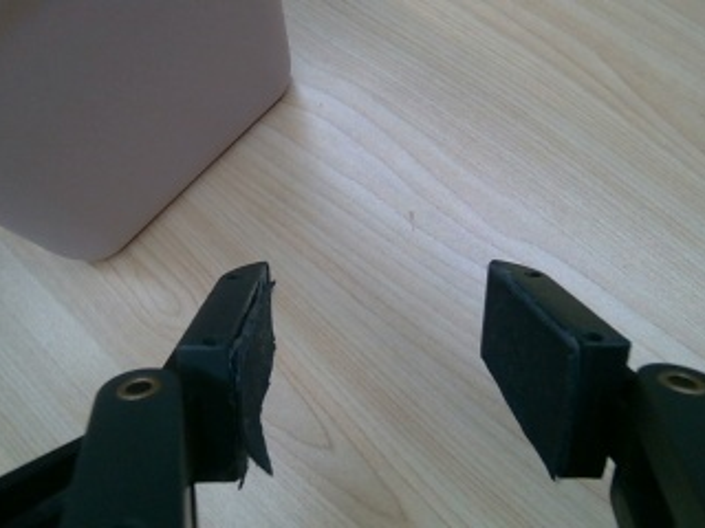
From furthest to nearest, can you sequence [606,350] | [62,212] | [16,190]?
[62,212] > [16,190] > [606,350]

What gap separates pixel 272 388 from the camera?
203 millimetres

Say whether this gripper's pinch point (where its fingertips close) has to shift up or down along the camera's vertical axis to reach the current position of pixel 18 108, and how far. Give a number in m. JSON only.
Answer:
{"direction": "up", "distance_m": 0.052}

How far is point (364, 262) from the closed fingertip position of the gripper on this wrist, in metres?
0.107

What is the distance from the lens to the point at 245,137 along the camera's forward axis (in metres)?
0.239

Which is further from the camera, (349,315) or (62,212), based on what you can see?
(349,315)

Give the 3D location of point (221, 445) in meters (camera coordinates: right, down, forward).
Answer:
(-0.020, 0.028, 0.072)

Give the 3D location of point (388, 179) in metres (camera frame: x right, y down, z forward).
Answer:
(0.017, -0.041, 0.231)

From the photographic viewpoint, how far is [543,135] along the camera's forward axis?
0.776ft

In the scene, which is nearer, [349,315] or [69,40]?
[69,40]

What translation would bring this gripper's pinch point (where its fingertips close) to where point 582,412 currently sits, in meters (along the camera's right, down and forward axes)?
(0.029, 0.016, -0.040)

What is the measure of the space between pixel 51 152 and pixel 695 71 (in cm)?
29.4

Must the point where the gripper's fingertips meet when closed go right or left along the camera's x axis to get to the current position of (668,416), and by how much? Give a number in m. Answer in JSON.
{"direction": "right", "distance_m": 0.034}

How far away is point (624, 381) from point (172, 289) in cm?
19.1

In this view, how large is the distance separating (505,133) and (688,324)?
11.7cm

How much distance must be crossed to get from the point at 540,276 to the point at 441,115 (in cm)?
16.5

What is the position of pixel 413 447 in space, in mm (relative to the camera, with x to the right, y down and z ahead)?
(24, 75, 195)

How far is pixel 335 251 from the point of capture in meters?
0.221

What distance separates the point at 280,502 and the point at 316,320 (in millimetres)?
75

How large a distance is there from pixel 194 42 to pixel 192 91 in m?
0.020

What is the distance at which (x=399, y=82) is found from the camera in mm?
248

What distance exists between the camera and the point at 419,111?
24.2 centimetres

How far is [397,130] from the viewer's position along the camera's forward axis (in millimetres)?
239

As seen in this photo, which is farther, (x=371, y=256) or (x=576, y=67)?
(x=576, y=67)

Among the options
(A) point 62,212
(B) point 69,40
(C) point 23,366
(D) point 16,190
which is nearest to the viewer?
(B) point 69,40

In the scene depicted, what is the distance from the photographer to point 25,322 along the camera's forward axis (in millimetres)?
214

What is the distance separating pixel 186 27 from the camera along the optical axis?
0.164 metres
